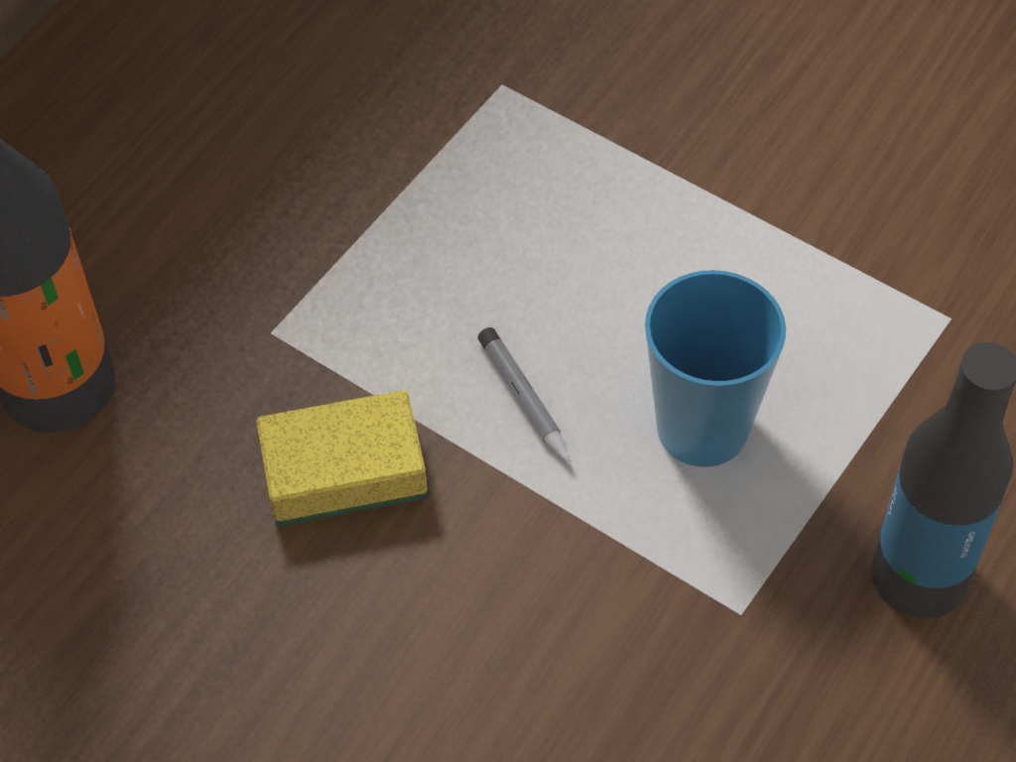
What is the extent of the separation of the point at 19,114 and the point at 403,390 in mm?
392

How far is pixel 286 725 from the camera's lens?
1.18 m

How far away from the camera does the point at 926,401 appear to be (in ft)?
4.28

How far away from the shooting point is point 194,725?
118.5 cm

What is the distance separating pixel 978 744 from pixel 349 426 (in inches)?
16.82

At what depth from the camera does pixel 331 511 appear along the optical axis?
4.126ft

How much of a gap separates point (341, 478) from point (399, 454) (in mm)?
39

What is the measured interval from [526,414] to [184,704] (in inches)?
11.27

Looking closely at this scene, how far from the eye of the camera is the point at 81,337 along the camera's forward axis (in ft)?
4.08

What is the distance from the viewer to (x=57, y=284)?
119.1 cm

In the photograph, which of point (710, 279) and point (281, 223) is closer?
point (710, 279)

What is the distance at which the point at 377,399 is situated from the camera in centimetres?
127.0

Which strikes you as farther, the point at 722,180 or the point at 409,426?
the point at 722,180

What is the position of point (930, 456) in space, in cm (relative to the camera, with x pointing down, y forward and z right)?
(4.2, 109.8, 23.2)

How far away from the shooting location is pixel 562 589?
123.2 cm

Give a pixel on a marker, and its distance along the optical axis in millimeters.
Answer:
(523, 391), 1297 millimeters

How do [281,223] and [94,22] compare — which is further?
[94,22]

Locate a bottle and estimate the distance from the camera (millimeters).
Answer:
(949, 490), 1099 millimeters

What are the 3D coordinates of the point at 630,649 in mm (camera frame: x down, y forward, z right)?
(162, 1209, 74)
